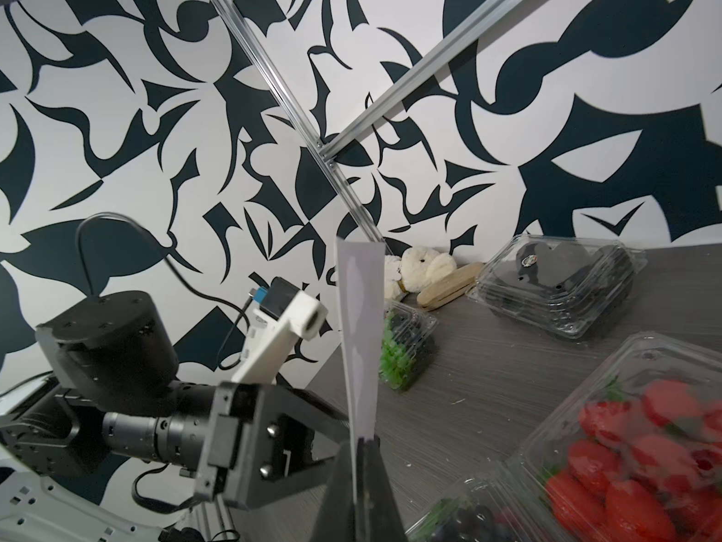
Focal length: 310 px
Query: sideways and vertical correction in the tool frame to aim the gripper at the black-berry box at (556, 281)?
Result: Right by 268 mm; down by 105 mm.
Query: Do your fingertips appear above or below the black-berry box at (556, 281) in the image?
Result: Below.
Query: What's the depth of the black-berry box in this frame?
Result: 425 mm.
